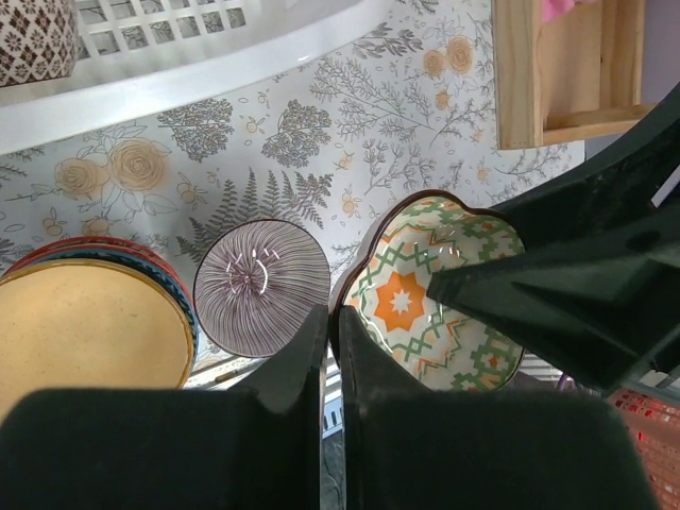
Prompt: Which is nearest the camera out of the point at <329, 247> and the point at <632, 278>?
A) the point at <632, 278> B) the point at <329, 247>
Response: A

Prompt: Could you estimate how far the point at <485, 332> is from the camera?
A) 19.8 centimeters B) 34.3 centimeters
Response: A

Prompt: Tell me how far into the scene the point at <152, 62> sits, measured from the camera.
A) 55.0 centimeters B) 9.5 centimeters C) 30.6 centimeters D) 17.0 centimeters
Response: C

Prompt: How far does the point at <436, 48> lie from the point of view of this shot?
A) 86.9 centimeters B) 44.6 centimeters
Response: B

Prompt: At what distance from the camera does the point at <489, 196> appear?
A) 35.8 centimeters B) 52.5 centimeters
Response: B

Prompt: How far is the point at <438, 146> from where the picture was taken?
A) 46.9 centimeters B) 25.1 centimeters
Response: A

